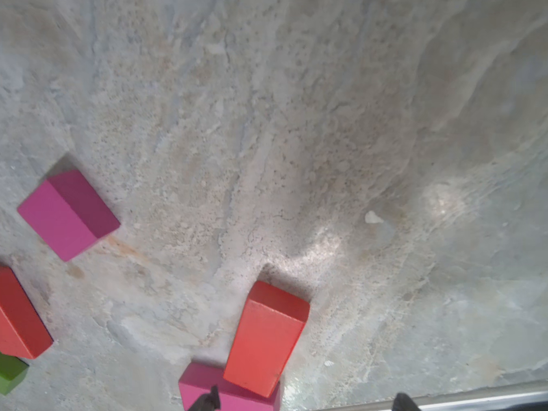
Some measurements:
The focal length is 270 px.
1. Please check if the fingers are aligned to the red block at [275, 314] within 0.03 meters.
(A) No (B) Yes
(B)
